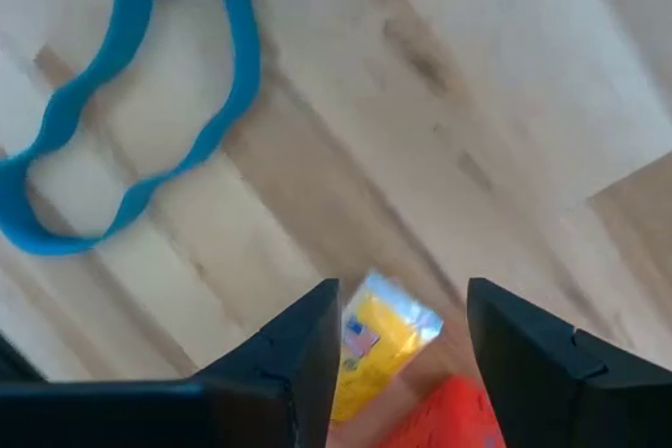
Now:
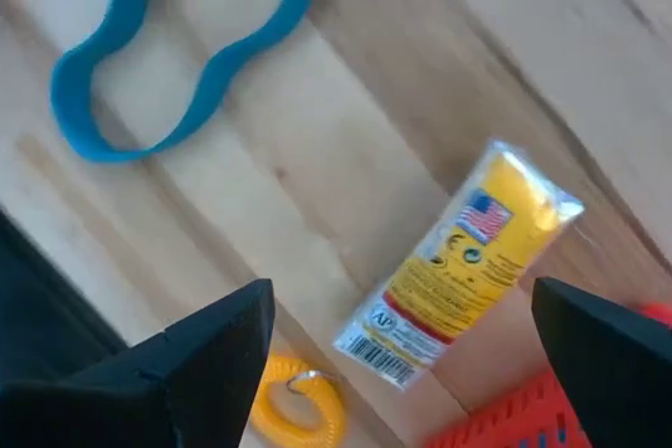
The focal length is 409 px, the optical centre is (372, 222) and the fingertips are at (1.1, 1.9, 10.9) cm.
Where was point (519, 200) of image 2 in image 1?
[385, 328]
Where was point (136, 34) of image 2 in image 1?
[69, 141]
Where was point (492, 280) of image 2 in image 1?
[365, 383]
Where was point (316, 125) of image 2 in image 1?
[229, 234]
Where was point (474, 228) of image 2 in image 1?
[351, 345]
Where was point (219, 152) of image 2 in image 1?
[146, 247]
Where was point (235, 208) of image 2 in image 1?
[161, 292]
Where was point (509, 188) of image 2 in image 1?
[378, 317]
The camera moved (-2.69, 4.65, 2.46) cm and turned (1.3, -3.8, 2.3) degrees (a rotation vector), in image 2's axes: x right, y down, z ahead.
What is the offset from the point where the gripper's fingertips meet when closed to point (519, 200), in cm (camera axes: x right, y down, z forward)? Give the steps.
Match in image 1: (385, 328)
Lens distortion: small
Without the rotation = (385, 328) rotated by (-1.3, 3.8, -2.3) degrees = (417, 337)
Disparity in y = 337 - 200 = 137 px
Pixels from centre = 337 - 222 = 115 px
Depth = (focal length * move down - pixels from centre * move ahead) / disparity = (409 * 4.65 - 115 * 2.46) / 137 = (1901.85 - 282.9) / 137 = 1618.95 / 137 = 11.8 cm
Right of the camera = (x - centre x) * depth / focal length = (519 - 372) * 11.8 / 409 = 4.2 cm
Down from the camera = (y - centre y) * depth / focal length = (200 - 222) * 11.8 / 409 = -0.6 cm
Offset = (right, down, depth) - fingertips = (4.2, -0.6, 11.8) - (1.1, 1.9, 10.9) = (3.1, -2.5, 0.9) cm
Between the fingers? no
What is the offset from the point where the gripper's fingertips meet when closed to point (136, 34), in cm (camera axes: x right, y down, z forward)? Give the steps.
Match in image 1: (69, 141)
Lens distortion: small
Without the rotation = (69, 141) rotated by (-1.3, 3.8, -2.3) degrees = (108, 165)
Disparity in y = 165 - 34 = 131 px
Pixels from centre = 165 - 222 = -57 px
Depth = (focal length * move down - pixels from centre * move ahead) / disparity = (409 * 4.65 - (-57) * 2.46) / 131 = (1901.85 - (-140.22)) / 131 = 2042.07 / 131 = 15.6 cm
Right of the camera: about -9.1 cm
Down from the camera: about -7.3 cm
Offset = (right, down, depth) - fingertips = (-9.1, -7.3, 15.6) - (1.1, 1.9, 10.9) = (-10.2, -9.2, 4.7) cm
Between the fingers? no
